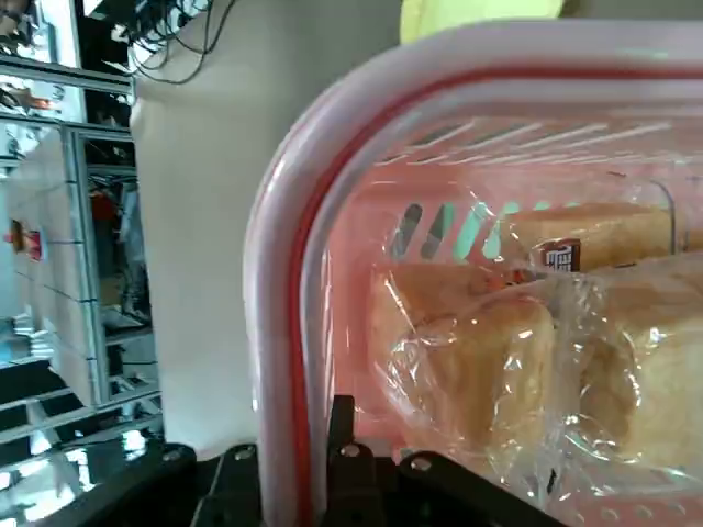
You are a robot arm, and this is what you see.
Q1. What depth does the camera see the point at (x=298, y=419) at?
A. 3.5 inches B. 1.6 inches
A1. A.

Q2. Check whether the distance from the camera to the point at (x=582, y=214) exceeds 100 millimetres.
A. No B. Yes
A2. B.

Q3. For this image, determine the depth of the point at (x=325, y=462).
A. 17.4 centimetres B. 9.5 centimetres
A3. B.

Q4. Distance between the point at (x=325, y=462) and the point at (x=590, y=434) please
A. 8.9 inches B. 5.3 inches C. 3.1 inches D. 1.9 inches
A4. A.

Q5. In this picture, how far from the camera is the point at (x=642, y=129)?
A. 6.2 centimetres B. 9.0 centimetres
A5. B.

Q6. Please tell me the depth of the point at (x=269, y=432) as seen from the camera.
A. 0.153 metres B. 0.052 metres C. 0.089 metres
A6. C.

